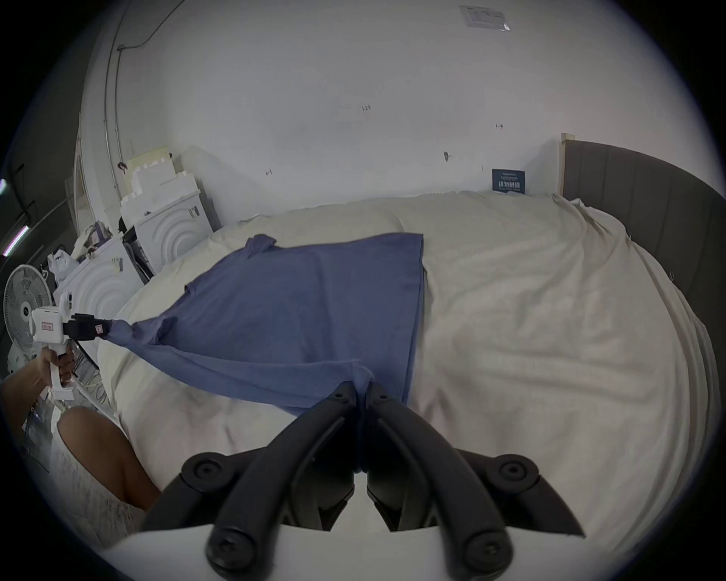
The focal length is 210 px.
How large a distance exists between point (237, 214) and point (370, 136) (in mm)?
1072

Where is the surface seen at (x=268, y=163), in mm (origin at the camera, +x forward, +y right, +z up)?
(1050, -558, 754)

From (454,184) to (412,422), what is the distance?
3.571ft

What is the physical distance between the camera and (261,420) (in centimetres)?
20.5

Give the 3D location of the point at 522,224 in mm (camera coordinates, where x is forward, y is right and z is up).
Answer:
(462, 433, 180)

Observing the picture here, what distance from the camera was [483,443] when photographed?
144 mm

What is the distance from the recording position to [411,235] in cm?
47.7

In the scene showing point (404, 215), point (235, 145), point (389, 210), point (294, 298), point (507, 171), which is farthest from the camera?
point (235, 145)

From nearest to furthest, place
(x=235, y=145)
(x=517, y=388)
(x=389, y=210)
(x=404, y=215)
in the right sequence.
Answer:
(x=517, y=388), (x=404, y=215), (x=389, y=210), (x=235, y=145)

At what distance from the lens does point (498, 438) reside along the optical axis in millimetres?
142

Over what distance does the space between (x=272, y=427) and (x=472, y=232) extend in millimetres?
545

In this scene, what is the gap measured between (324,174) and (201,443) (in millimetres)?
1182

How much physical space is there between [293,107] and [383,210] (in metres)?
0.818

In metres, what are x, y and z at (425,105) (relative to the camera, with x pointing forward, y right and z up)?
(0.706, 0.283, 0.837)

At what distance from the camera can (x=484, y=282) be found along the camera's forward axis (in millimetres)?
312

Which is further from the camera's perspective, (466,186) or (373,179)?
(373,179)

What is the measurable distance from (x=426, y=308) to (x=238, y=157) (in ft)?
4.794

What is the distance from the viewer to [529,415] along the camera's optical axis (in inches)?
5.75

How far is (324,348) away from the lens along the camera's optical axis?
25.1 centimetres

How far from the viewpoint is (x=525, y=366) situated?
189 mm

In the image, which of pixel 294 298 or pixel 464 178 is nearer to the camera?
pixel 294 298

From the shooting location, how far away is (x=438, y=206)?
674 millimetres

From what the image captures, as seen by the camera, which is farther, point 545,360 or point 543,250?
point 543,250
